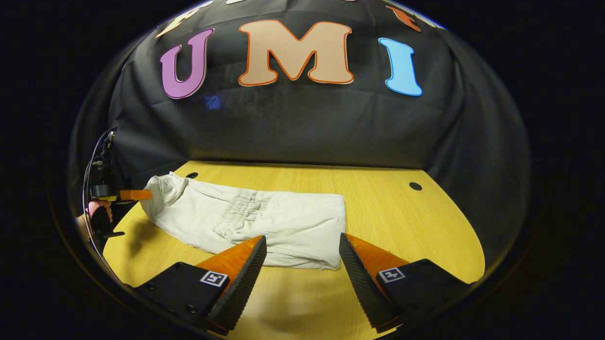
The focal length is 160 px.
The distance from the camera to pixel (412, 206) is 37.8 cm.
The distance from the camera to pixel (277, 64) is 37.4 cm.
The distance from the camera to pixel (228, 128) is 51.6 cm.
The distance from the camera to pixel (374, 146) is 53.6 cm.
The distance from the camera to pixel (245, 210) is 33.3 cm.
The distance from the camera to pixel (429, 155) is 52.5 cm.
